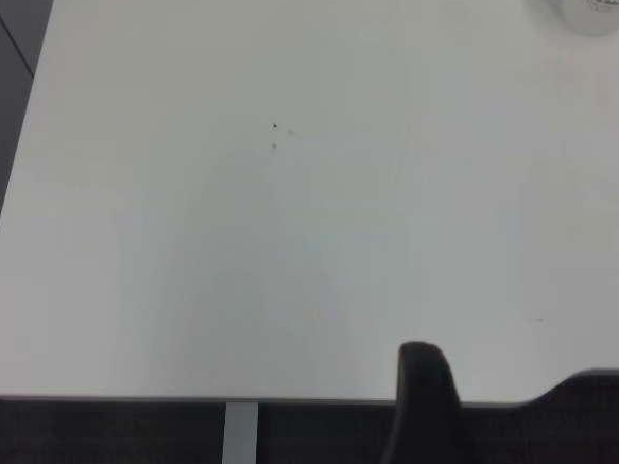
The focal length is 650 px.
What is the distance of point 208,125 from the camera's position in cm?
57.3

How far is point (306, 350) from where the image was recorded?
0.481 m

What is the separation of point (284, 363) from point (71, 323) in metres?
0.164

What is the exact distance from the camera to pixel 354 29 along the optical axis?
2.040 feet

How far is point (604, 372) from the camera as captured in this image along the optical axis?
48.1 centimetres

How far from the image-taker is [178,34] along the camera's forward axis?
24.45 inches

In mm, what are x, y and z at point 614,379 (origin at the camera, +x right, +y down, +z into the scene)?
(585, 284, 1257)

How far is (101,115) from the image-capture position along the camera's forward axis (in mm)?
579

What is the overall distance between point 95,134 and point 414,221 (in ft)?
0.937

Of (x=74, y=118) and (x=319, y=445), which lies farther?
(x=319, y=445)

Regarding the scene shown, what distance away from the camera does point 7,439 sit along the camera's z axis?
1.230 meters

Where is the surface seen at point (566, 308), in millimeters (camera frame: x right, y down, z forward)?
(194, 58, 494)

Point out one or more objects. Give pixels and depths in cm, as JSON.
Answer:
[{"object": "cup", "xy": [599, 1], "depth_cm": 56.9}]

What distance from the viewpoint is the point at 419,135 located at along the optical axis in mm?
567

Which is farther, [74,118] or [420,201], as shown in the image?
[74,118]

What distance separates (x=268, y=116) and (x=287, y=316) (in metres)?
0.189
